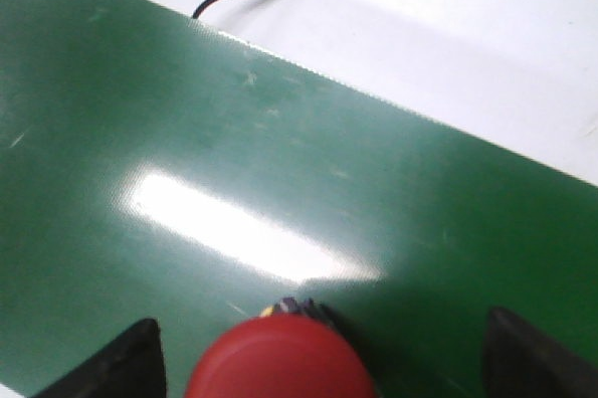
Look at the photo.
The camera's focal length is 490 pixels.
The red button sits 2.2 cm from the gripper's fingertips.
